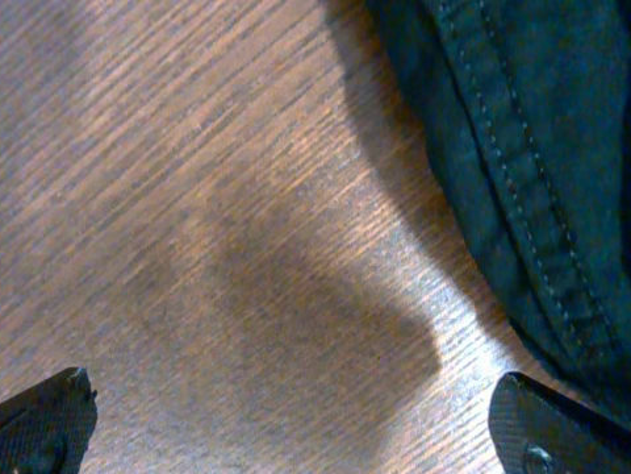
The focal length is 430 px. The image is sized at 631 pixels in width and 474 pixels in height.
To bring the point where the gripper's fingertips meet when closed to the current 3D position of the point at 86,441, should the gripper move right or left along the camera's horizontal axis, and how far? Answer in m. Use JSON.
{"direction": "left", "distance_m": 0.044}

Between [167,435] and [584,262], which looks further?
[167,435]

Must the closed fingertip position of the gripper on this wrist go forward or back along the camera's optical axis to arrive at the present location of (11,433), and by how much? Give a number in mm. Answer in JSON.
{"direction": "back", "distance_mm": 30}

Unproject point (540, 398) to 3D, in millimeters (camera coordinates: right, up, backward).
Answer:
(42, -30, -81)

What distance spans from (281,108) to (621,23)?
83 mm

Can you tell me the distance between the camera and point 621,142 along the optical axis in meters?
0.10

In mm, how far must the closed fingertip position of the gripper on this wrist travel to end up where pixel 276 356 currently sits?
25

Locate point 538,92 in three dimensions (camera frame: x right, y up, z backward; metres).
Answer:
(0.051, 0.033, -0.099)

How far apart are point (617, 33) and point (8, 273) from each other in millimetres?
171

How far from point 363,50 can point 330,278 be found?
62 mm

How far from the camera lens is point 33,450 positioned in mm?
71

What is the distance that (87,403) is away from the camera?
0.09 m

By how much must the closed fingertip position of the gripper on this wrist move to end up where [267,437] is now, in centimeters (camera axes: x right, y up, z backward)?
(-0.8, -2.3, -2.6)

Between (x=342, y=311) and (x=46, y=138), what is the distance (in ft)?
0.32

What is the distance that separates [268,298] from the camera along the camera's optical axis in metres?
0.12

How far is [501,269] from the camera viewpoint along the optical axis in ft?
0.34

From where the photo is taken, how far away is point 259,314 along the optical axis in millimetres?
119

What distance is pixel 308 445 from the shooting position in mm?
121

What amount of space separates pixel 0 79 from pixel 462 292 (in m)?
0.14

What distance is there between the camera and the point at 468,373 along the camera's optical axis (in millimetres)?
119

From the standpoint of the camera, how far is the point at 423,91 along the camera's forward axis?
0.342 ft

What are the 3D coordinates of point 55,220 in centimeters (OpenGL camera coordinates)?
(-7.4, 0.5, -11.7)

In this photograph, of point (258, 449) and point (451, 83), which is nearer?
point (451, 83)

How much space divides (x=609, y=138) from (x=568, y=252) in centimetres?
2.8
